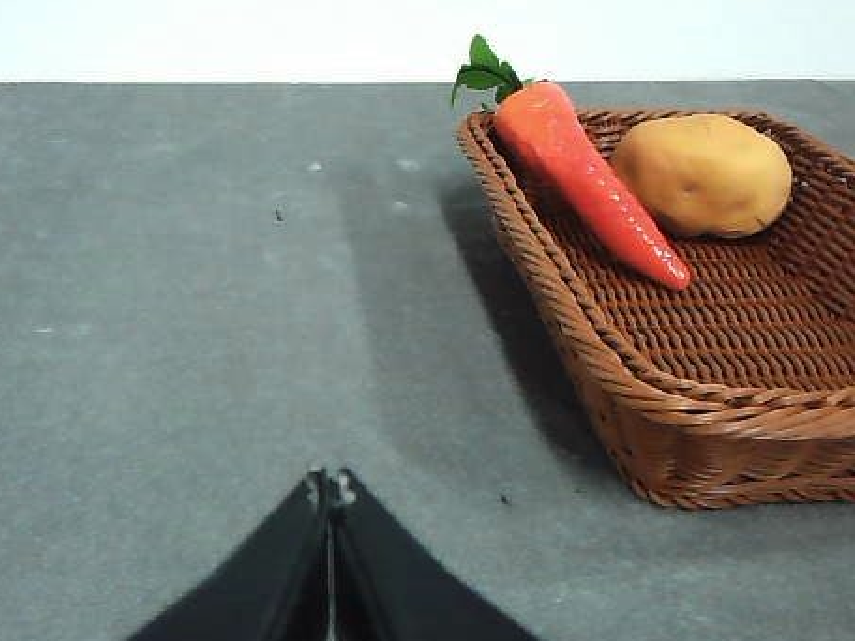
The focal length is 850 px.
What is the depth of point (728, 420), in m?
0.248
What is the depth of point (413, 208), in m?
0.518
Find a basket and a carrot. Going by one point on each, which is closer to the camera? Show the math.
Basket: at (698, 409), depth ≈ 25.0 cm
Carrot: at (535, 122), depth ≈ 44.5 cm
Comparison: 25.0 < 44.5
Answer: basket
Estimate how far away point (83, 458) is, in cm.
31.8
